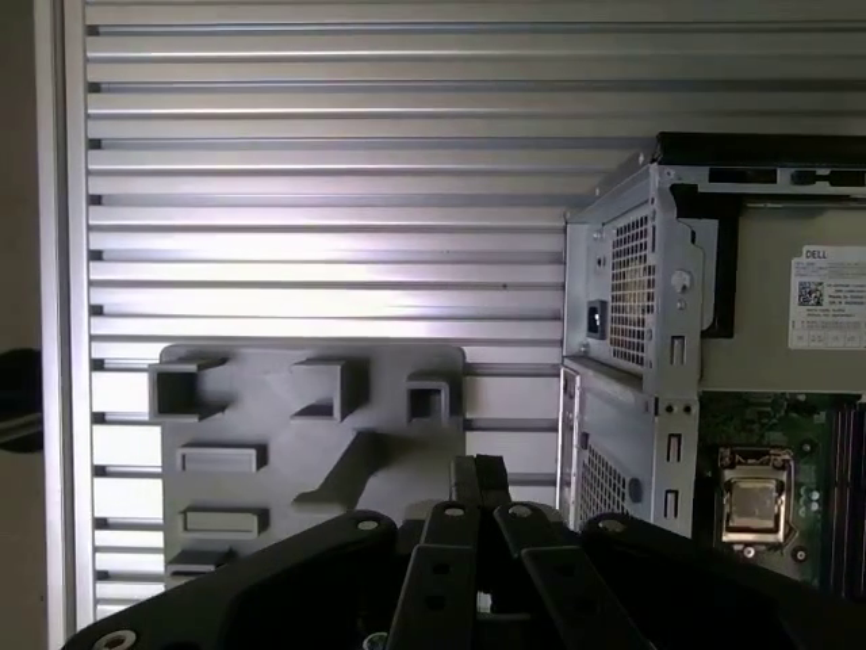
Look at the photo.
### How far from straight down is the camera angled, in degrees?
3

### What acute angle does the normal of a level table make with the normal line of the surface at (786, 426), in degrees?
1

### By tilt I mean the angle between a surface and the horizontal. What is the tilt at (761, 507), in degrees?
3

